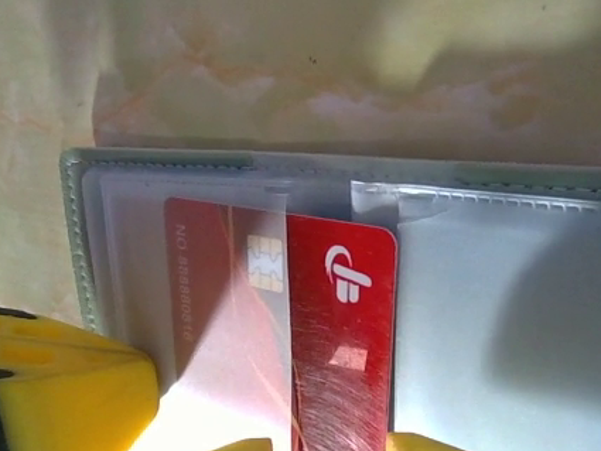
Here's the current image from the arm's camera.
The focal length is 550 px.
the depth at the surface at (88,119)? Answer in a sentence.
The distance between the lens and the surface at (88,119) is 14.3 cm.

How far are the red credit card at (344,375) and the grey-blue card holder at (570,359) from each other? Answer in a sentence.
The distance separating the red credit card at (344,375) and the grey-blue card holder at (570,359) is roughly 4.1 cm.

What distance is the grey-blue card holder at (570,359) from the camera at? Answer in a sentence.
The estimated depth of the grey-blue card holder at (570,359) from the camera is 8.2 cm.

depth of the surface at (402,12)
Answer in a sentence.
The camera sees the surface at (402,12) at a depth of 9.3 cm.

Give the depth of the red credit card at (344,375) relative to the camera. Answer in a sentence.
The red credit card at (344,375) sits 10.4 cm from the camera.

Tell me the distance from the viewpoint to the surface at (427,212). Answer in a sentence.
Measured from the camera, the surface at (427,212) is 9.0 cm away.

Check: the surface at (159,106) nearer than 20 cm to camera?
Yes

